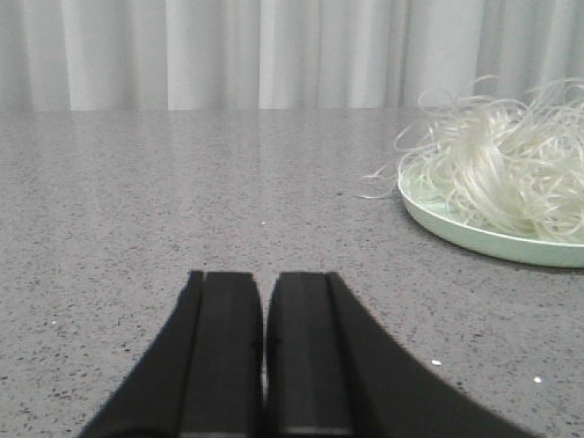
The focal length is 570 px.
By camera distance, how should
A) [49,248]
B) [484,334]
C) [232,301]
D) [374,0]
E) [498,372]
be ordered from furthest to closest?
1. [374,0]
2. [49,248]
3. [484,334]
4. [498,372]
5. [232,301]

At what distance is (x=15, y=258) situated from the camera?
360 mm

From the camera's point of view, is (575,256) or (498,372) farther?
(575,256)

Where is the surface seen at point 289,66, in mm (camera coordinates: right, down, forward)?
(-4, -210, 771)

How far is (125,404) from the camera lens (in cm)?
7.5

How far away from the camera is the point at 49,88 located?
29.75 inches

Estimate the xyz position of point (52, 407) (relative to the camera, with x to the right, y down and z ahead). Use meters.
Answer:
(-0.100, 0.078, 0.240)

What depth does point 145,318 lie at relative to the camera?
30.1 cm

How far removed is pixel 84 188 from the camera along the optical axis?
481 mm

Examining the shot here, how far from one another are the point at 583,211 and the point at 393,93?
0.503 metres

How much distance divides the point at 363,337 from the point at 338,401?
0.012m

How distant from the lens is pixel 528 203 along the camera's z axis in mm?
367

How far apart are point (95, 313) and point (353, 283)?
5.73 inches

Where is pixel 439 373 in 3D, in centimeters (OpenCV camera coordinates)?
(6.6, 6.9, 26.7)

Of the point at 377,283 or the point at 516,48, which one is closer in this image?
the point at 377,283

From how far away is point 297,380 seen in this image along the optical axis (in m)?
0.086

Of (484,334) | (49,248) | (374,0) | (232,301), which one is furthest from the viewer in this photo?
(374,0)

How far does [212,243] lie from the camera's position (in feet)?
1.260

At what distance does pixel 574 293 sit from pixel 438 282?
2.88 inches

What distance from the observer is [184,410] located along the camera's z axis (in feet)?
0.249

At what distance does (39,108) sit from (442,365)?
2.234ft

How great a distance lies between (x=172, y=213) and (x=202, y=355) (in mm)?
354

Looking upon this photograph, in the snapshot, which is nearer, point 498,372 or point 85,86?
point 498,372
